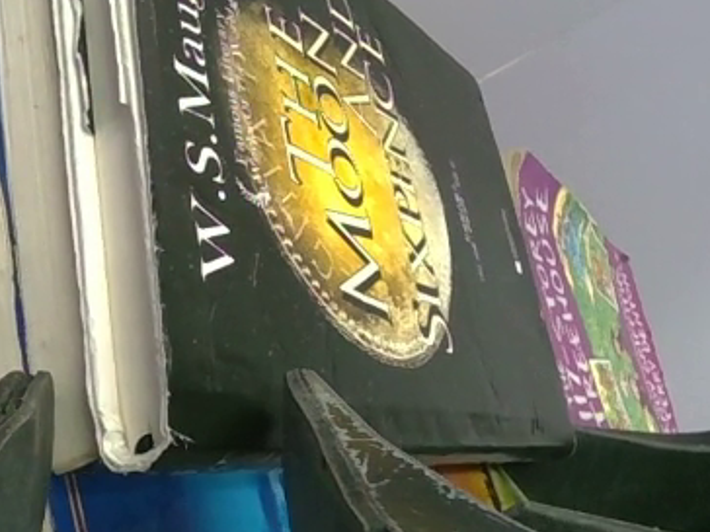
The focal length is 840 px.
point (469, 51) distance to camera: 94.5 centimeters.
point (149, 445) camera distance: 13.1 centimeters.
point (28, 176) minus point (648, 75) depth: -78.6 centimeters.
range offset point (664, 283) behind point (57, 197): 76.4 centimeters.
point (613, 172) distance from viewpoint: 94.9 centimeters.
